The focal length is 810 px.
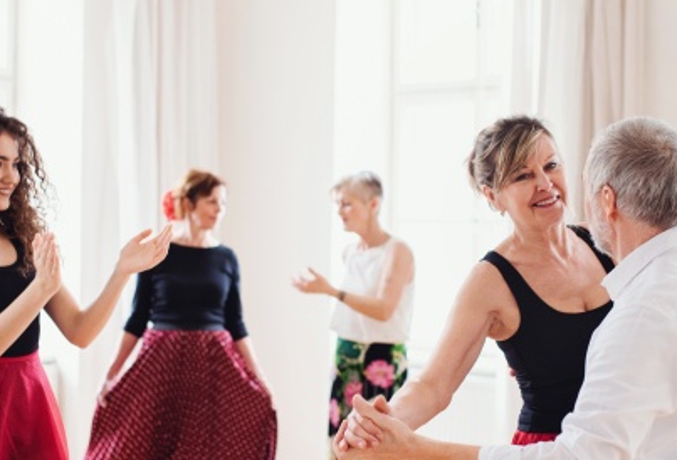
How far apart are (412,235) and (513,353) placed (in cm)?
298

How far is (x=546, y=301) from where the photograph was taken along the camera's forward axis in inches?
71.9

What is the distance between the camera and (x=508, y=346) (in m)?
1.85

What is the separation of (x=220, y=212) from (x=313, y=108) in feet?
4.06

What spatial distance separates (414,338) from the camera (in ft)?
15.4

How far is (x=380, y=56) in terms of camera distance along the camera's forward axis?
4.82 meters

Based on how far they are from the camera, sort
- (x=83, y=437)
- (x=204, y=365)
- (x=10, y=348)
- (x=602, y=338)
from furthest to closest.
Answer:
(x=83, y=437) > (x=204, y=365) > (x=10, y=348) > (x=602, y=338)

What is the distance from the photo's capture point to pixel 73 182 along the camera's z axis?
4.25 metres

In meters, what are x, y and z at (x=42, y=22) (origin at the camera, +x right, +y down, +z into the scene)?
(-1.60, -1.12, 4.42)

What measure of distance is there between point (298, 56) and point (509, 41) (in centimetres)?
132

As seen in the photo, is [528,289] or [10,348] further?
[10,348]

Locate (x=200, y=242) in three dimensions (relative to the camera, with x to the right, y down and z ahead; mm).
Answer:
(-595, 55, 3513)

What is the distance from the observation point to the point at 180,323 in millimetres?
3419

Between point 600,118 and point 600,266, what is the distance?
5.79 feet

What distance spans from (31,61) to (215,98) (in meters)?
1.02

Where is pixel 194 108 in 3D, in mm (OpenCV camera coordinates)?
(-804, -676, 4548)

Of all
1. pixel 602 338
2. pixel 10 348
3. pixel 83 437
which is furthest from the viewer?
pixel 83 437

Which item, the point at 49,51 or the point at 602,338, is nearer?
the point at 602,338

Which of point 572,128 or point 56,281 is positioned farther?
point 572,128

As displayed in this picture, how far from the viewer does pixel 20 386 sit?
2165 mm

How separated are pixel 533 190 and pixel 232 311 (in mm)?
1966

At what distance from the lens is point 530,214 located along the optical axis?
1928 millimetres

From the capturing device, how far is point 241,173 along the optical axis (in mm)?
4827
